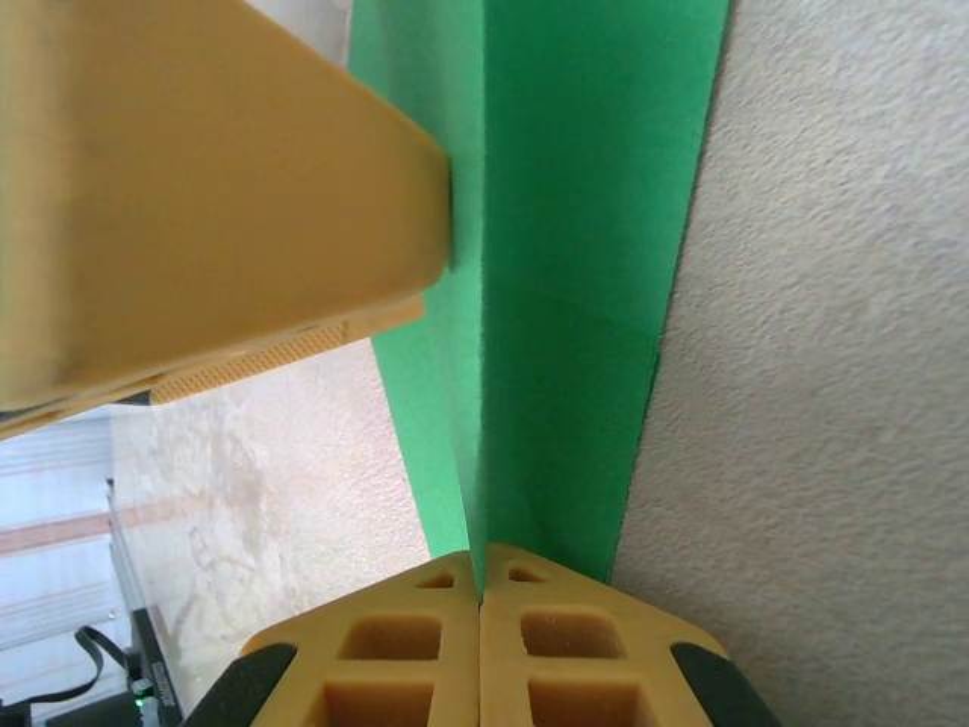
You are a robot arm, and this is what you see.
1. Need the left-right offset of the green paper located at (567, 106) wrt the fingertips. Use a full sentence.
With respect to the gripper tips, the lateral displacement of the green paper located at (567, 106) is 1.1 cm right.
2. To aim straight at the green paper located at (567, 106), how far up or down in the gripper frame should the gripper travel? Use a full sentence.
Seen from the wrist camera, the green paper located at (567, 106) sits off the gripper axis vertically, at 6.7 cm up.
3. Along the approach direction, how far must the gripper still advance to reach the green paper located at (567, 106)? Use a full sentence.
Looking down the gripper's axis, the fingertips are behind the green paper located at (567, 106) by 1.7 cm.
